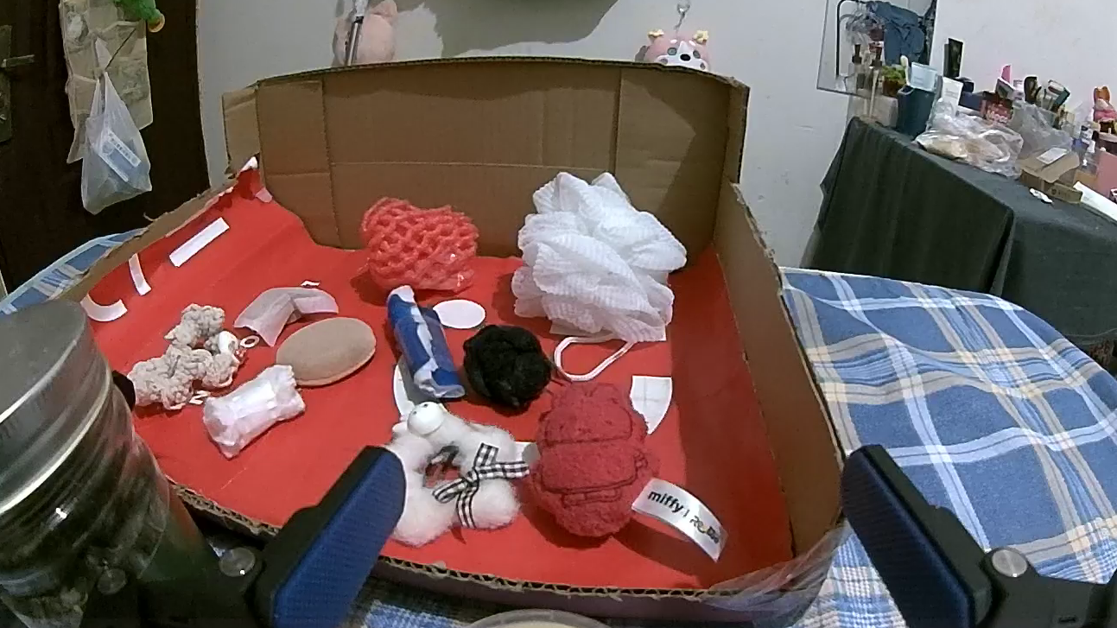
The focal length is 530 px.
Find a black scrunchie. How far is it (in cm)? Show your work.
Pixel: (505, 367)
Edge pixels: (478, 398), (531, 333)
Apparent span = sqrt((531 - 478)^2 + (398 - 333)^2) = 84 px
Real span: about 3.8 cm
Depth = focal length * real span / apparent span = 530 * 3.8 / 84 = 24.0 cm
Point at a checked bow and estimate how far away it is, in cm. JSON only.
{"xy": [456, 478], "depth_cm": 17.9}
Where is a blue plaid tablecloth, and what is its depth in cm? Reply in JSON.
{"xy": [1009, 417], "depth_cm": 23.1}
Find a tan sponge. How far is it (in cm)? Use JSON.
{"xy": [326, 352], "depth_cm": 23.8}
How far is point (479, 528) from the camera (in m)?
0.171
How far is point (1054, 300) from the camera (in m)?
0.589
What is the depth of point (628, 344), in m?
0.285
